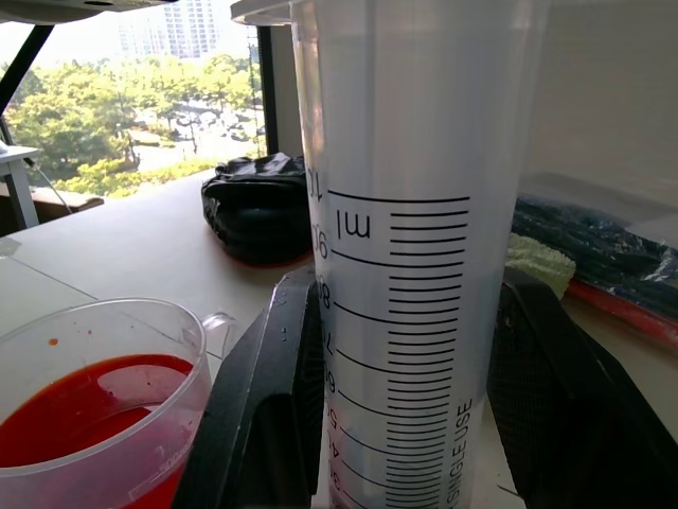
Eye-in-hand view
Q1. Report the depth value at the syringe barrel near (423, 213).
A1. 59 mm

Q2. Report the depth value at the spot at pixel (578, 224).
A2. 376 mm

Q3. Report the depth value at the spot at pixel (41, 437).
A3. 191 mm

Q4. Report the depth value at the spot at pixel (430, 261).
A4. 62 mm

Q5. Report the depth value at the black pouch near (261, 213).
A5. 453 mm

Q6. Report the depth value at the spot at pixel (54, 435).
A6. 198 mm

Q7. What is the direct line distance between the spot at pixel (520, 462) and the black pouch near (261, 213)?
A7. 408 mm

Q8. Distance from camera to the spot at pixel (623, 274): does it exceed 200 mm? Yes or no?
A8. yes

